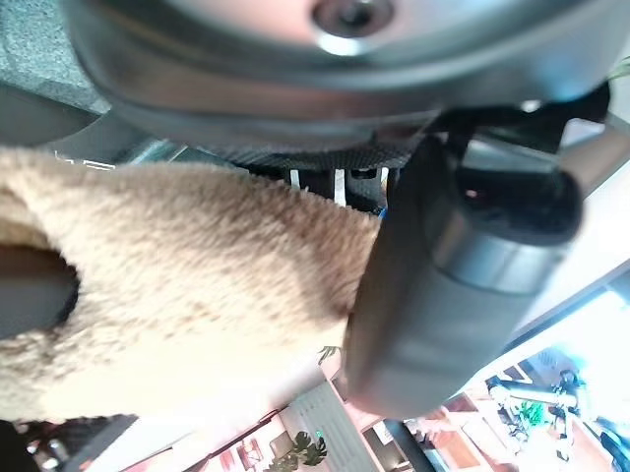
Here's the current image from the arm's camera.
[request] Depth estimate for point x=429, y=394, please. Give it in centimeters.
[reply] ~8.4cm
[request] I'd like to know which is nearer the camera: point x=161, y=52 or point x=32, y=353.
[reply] point x=161, y=52
[request] Please give distance of point x=175, y=189 from point x=262, y=360. Give it in centimeters.
[reply] ~6.0cm
[request] Looking at this photo, what's the depth of point x=34, y=79? Give it in centimeters.
[reply] ~47.1cm
